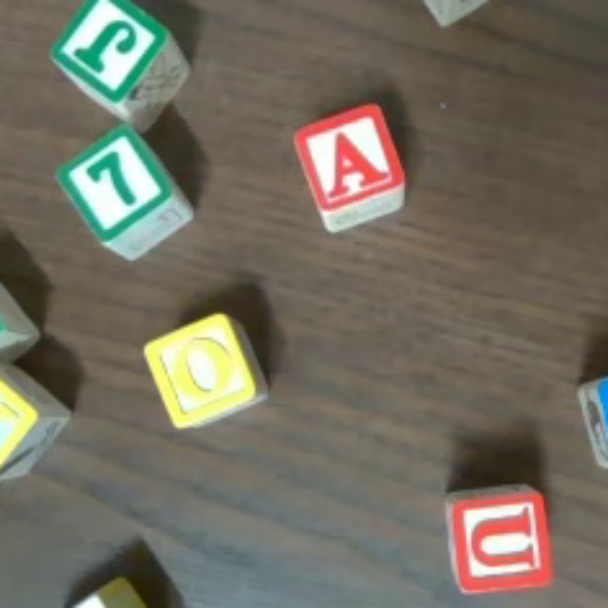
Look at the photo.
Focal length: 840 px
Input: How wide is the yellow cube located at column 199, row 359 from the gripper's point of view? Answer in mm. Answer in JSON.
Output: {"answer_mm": 32}
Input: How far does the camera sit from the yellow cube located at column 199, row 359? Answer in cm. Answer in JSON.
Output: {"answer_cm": 27.3}
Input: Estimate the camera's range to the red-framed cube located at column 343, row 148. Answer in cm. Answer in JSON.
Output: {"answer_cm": 27.1}
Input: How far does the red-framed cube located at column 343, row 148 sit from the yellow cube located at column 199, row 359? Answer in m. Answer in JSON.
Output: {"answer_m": 0.083}
